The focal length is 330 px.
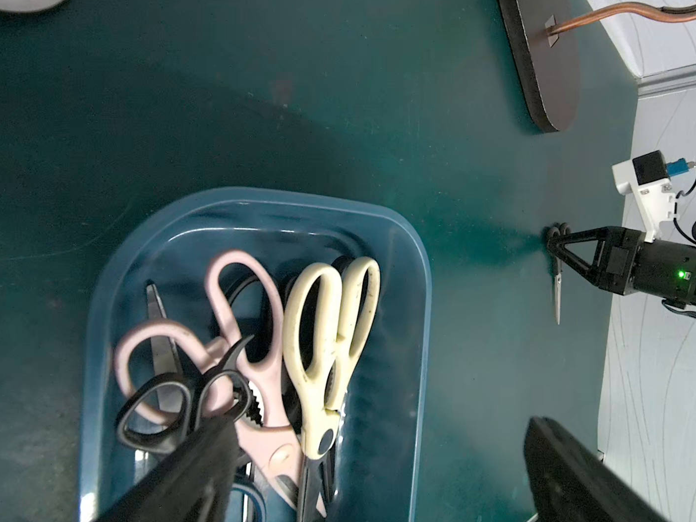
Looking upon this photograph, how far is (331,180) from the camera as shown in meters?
0.231

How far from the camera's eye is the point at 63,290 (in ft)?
0.534

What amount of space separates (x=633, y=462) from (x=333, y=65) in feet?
2.764

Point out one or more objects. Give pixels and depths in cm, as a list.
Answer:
- blue storage box (420,321): 20.5 cm

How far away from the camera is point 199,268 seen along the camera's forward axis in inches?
7.45

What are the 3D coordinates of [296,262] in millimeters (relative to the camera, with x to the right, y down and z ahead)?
(-32, 1, 218)

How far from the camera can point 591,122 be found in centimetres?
47.1

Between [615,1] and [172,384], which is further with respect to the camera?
[615,1]

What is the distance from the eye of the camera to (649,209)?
12.65 inches

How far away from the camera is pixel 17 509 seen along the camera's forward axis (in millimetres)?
164

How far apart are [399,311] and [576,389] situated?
0.510 metres

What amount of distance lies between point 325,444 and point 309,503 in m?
0.044

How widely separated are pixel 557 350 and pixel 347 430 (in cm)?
38.9

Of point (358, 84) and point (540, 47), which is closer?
point (358, 84)

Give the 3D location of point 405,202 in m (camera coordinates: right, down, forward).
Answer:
(0.049, -0.046, 0.271)

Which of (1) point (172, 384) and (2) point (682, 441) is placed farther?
(2) point (682, 441)

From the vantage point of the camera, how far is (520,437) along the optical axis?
0.434m

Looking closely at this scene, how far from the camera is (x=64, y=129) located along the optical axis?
156mm
